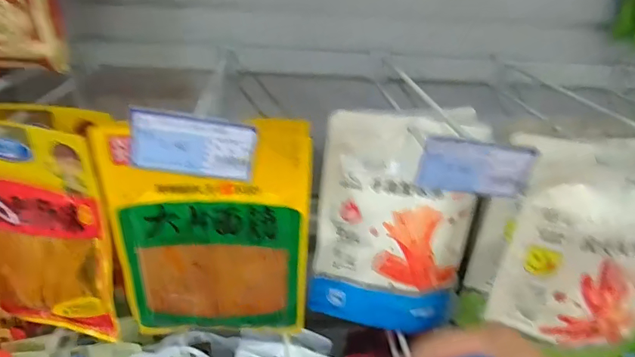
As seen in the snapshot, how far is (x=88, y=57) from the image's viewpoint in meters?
0.597

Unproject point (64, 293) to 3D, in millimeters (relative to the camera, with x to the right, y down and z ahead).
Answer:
(-282, 129, 500)

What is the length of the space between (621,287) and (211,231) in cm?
40.5

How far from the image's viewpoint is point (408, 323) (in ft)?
1.769

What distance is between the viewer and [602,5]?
66.2cm

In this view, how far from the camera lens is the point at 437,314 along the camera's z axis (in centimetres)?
54.4

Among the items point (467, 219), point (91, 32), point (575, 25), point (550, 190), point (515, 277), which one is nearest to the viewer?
point (550, 190)

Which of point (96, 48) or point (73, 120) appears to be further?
point (96, 48)

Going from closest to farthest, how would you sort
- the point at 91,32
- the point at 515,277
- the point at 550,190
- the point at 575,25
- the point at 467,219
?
1. the point at 550,190
2. the point at 515,277
3. the point at 467,219
4. the point at 91,32
5. the point at 575,25

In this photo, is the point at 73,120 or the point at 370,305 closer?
the point at 73,120

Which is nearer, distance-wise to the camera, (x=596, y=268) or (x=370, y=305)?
(x=596, y=268)

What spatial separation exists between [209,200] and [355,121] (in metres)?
0.167

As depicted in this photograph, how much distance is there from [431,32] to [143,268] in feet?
1.651

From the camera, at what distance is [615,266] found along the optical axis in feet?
1.419

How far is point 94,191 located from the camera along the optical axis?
1.396 ft

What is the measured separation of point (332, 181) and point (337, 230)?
58 mm

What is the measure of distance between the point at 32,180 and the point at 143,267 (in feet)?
0.447

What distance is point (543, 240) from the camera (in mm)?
434

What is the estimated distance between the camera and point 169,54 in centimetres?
62.9

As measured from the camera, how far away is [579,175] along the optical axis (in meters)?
0.413

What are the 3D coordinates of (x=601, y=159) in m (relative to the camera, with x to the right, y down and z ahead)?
(0.284, -0.018, 0.457)

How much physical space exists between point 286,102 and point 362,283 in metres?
0.308

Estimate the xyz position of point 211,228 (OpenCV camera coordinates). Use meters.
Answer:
(-0.104, 0.049, 0.441)
